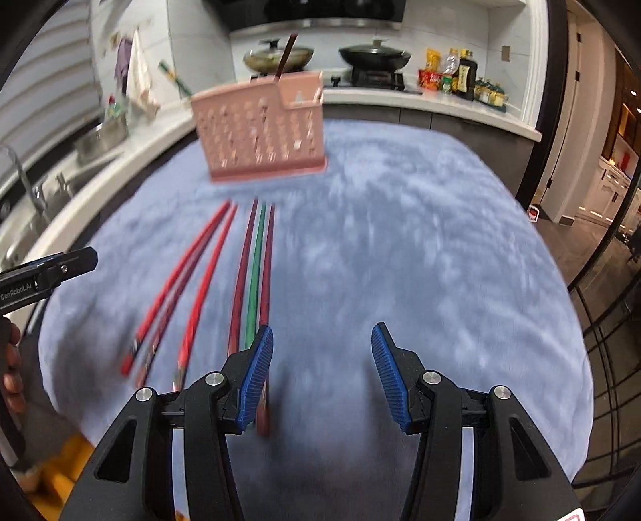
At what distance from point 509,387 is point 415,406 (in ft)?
0.432

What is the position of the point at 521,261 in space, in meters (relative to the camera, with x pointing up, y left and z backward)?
(0.008, -0.213, -0.203)

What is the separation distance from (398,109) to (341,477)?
93.9cm

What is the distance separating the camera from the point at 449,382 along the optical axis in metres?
0.071

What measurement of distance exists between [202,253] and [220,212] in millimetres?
69

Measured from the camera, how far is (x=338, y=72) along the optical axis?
3.361ft

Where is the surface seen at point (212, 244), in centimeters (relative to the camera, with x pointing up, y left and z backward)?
(2.7, 11.7, -24.9)

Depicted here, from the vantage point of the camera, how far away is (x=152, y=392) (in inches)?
2.47

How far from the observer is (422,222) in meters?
0.250

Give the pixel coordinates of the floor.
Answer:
(581, 249)

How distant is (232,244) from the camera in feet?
0.809

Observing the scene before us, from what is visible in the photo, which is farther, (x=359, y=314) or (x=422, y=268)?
(x=422, y=268)

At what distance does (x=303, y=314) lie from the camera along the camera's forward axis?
18.8 cm

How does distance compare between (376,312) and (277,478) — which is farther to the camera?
(376,312)

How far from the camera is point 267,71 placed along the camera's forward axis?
802 millimetres

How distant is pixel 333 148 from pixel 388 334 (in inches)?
14.63

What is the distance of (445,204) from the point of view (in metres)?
0.266

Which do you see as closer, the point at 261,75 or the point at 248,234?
the point at 248,234
